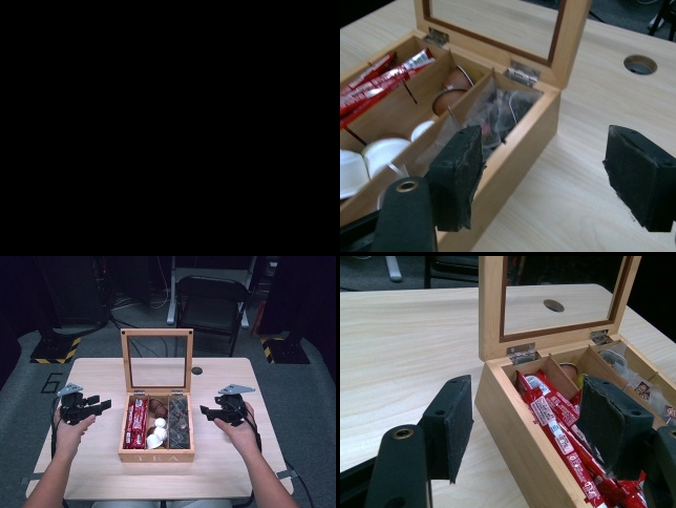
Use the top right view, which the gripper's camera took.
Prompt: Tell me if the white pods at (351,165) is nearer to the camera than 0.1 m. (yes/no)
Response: No.

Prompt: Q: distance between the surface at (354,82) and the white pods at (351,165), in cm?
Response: 10.9 cm.

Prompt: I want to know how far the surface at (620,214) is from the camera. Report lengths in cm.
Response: 21.8 cm.

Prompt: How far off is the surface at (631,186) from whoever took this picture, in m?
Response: 0.078 m.

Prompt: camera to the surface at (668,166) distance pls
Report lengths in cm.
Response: 6.3 cm.

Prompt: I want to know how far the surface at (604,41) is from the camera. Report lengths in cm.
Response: 38.5 cm.

